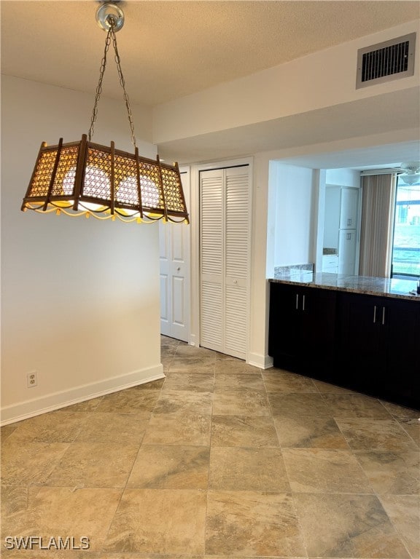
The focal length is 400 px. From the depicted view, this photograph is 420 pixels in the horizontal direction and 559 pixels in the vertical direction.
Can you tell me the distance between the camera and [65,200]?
5.38 ft

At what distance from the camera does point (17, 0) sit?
187 centimetres

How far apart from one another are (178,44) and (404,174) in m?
3.90

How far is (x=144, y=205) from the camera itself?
72.4 inches

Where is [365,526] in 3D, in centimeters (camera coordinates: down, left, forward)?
(124, -78, 200)

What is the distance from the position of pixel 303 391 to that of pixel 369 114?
2.36 meters

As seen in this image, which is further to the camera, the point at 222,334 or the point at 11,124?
the point at 222,334

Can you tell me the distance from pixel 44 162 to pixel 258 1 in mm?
1254

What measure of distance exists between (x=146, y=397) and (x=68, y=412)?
2.15 feet

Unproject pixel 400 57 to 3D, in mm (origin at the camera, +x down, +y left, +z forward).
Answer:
(-1165, -1000, 2084)

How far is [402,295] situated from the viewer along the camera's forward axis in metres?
3.24

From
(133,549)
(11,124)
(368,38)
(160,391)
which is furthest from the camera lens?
(160,391)

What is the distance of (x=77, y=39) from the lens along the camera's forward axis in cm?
226

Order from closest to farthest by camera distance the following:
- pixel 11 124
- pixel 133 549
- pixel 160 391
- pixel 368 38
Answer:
pixel 133 549 < pixel 368 38 < pixel 11 124 < pixel 160 391

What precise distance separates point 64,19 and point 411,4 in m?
1.71

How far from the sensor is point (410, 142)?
303 centimetres

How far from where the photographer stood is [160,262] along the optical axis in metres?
5.30

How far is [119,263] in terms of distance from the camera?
11.6 feet

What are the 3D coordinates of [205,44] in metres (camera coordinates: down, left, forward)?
(-1.36, 0.02, 2.29)

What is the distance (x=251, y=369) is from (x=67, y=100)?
9.88 feet

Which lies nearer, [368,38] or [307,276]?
[368,38]

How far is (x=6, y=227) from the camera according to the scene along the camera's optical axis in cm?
288

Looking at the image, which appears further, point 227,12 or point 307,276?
point 307,276
